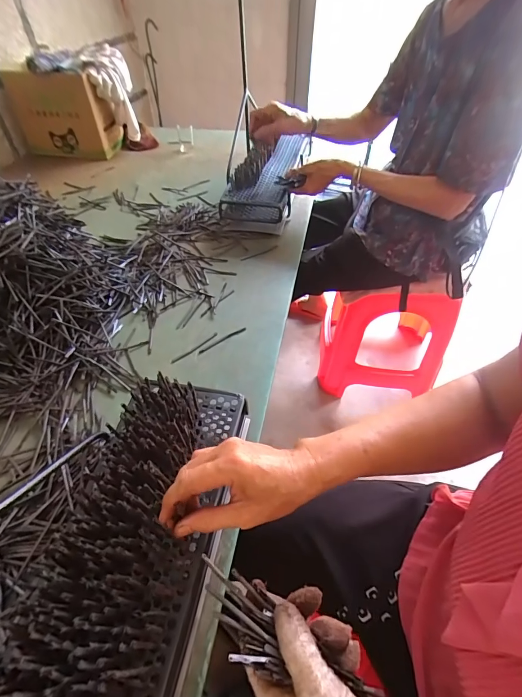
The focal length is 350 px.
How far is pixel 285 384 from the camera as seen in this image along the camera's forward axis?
135.6cm

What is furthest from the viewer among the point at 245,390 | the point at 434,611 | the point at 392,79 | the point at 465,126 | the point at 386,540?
the point at 392,79

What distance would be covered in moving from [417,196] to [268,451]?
65.7 cm

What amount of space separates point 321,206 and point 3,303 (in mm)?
927

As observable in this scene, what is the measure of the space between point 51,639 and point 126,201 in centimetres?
101.1

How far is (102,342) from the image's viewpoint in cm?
61.5

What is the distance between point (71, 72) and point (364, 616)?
1484mm

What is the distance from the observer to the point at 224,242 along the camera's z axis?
85.8 cm

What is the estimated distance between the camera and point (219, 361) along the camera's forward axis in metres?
0.598

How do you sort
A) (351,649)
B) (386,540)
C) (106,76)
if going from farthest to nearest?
1. (106,76)
2. (386,540)
3. (351,649)

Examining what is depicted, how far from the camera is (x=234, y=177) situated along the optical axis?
2.880 feet

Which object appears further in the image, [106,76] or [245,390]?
[106,76]

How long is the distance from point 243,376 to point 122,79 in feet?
3.842

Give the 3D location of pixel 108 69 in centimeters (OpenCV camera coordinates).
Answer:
(-48.7, -89.2, 112.1)

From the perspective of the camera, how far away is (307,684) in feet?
0.810

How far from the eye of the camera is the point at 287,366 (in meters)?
1.389

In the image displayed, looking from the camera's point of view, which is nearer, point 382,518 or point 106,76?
point 382,518

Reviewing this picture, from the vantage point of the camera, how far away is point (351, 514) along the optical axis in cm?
45.0

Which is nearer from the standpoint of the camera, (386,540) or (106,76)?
(386,540)

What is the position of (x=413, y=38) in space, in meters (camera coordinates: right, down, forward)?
(0.308, -0.628, 0.735)

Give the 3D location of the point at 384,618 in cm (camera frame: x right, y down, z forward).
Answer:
(13.1, 28.7, 38.0)

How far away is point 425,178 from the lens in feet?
2.429

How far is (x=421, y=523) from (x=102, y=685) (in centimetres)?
33.4
